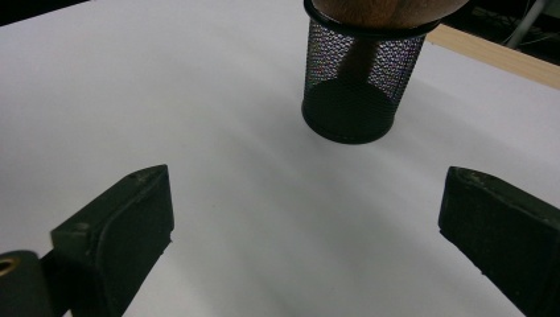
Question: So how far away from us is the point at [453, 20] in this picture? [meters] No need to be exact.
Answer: roughly 1.43 m

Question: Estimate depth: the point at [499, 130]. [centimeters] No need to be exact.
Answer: roughly 25 cm

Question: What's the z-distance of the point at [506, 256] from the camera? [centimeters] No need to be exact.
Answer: roughly 6 cm

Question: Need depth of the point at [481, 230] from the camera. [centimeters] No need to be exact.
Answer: roughly 7 cm

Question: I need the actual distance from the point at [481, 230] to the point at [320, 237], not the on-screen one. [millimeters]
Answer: roughly 128 mm

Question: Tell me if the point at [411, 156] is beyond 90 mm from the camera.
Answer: yes

